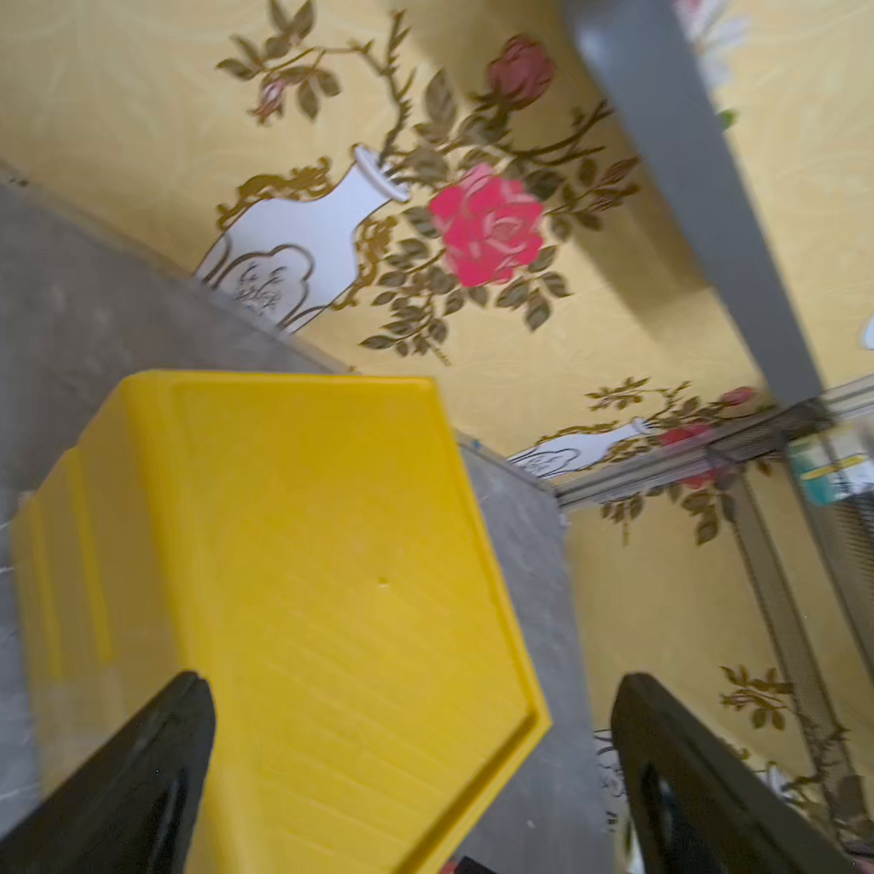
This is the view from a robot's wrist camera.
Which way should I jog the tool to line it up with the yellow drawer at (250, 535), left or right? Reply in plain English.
Left, no doubt.
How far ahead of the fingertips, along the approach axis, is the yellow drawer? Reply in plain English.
Looks like 3.4 inches.
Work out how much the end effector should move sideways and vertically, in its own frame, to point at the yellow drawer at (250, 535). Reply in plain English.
Move the gripper 2.3 inches to the left and 1.2 inches down.
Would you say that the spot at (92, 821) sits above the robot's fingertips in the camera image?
No.
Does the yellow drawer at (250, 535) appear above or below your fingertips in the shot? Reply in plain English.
The yellow drawer at (250, 535) appears above the fingertips in the shot.
